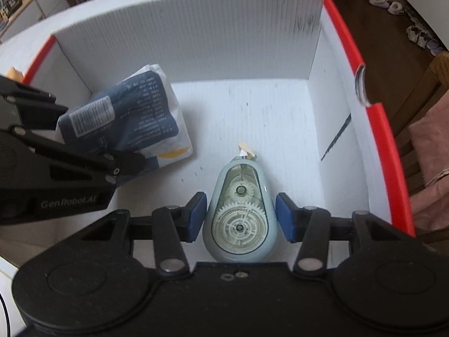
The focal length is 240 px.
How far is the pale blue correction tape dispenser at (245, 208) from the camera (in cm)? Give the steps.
True span: about 3.7 cm
Edges: (209, 208), (273, 208)
Span in pixels = 273 - 209 = 64 px
Depth = focal length * true span / span in pixels = 240 * 3.7 / 64 = 13.9 cm
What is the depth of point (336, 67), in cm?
15.9
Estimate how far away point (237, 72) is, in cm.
24.4
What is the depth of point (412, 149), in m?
0.424
